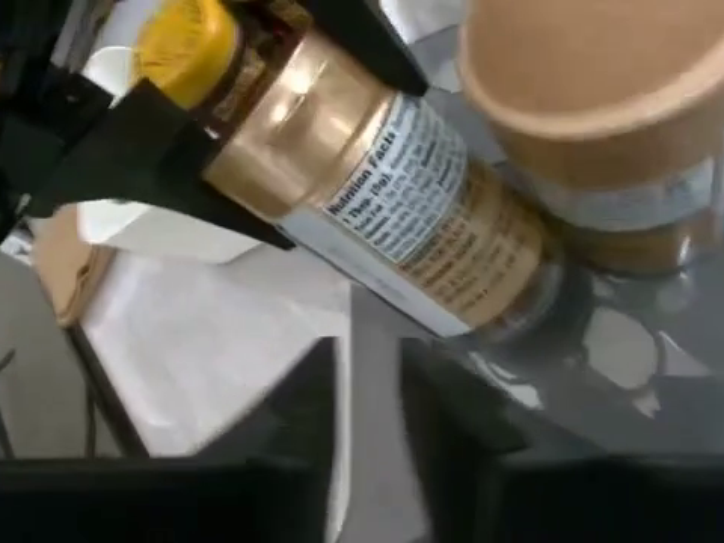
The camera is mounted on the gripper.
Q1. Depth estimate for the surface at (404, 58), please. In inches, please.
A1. 4.8 in

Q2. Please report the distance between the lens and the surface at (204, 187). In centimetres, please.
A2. 14.0 cm

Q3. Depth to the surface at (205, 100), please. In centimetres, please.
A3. 18.6 cm

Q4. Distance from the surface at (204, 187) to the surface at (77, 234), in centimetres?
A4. 32.1 cm

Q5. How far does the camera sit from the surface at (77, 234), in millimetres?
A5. 396 mm

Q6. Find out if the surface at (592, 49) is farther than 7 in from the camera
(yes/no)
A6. no

